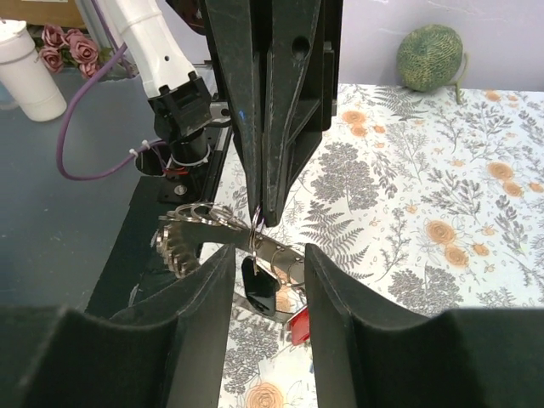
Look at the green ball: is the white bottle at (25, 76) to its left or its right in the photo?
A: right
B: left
B
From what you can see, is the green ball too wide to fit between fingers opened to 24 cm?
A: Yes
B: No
B
